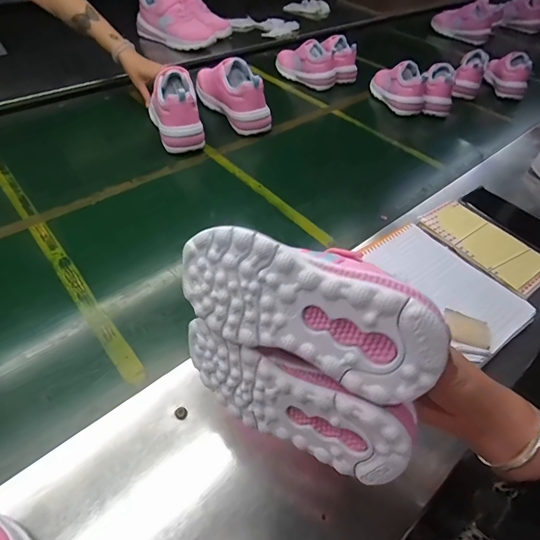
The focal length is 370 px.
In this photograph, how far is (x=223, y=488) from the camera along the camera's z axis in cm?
33.8

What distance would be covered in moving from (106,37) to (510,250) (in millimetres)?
916

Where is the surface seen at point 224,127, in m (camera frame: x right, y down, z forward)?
(-0.114, -0.361, 0.925)

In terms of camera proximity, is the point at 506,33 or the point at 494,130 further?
the point at 506,33

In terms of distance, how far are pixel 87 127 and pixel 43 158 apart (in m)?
0.14

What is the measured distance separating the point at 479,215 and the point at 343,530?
533 millimetres

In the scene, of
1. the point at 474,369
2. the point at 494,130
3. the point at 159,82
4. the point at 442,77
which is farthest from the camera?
the point at 494,130

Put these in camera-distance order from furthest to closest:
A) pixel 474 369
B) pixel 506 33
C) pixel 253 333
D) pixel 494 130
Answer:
pixel 506 33
pixel 494 130
pixel 474 369
pixel 253 333

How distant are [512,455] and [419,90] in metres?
0.84

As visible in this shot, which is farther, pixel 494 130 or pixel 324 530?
pixel 494 130

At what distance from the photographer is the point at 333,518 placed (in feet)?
1.07

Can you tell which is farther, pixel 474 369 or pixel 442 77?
pixel 442 77

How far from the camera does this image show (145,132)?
1007 millimetres

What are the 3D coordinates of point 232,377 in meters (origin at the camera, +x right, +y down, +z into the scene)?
(-0.030, 0.088, 0.298)

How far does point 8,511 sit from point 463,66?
124.0 cm

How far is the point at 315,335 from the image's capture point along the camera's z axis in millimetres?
239

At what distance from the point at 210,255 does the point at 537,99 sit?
1192 millimetres

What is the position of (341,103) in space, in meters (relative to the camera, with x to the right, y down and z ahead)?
(0.199, -0.463, 1.016)

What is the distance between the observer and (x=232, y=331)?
0.27m

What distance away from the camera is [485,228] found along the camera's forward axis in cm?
61.2

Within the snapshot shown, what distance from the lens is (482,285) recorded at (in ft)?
1.75

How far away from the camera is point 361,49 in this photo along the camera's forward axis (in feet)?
4.35

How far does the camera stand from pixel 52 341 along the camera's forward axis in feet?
1.49
